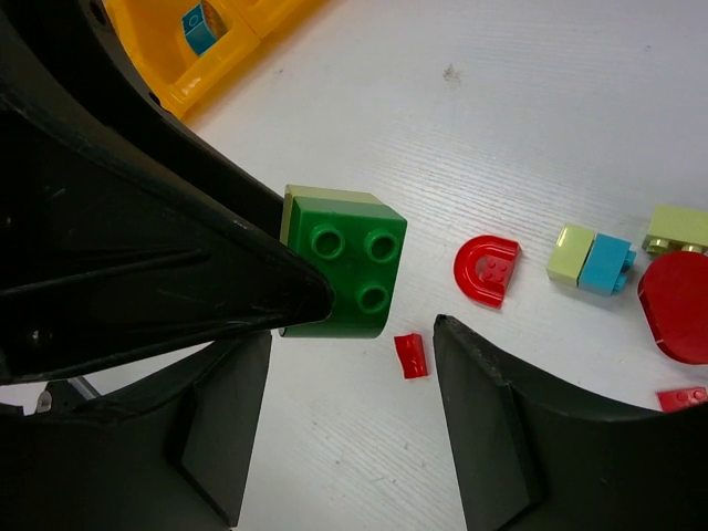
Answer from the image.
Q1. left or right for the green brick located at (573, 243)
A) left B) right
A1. B

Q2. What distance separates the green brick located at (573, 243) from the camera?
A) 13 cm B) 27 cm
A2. B

